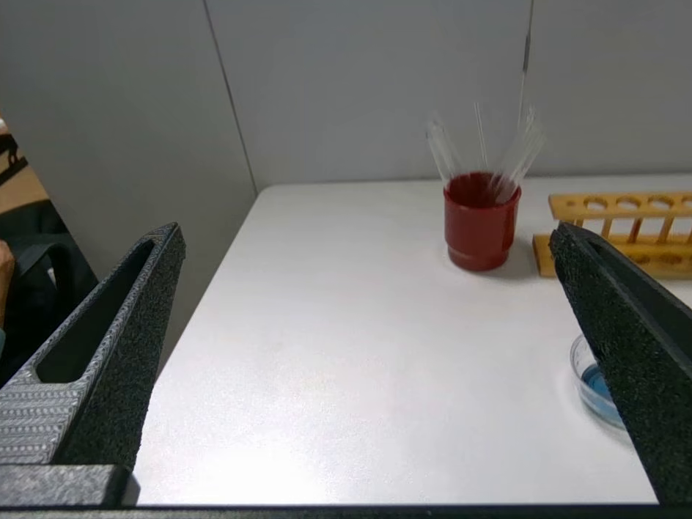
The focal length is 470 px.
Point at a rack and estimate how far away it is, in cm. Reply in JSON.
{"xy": [673, 233], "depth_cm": 52.8}
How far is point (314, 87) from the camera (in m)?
0.665
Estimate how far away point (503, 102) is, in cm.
62.9
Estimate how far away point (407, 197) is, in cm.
67.9
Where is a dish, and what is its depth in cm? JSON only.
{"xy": [589, 383], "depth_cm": 39.9}
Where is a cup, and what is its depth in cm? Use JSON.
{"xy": [480, 219], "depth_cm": 49.4}
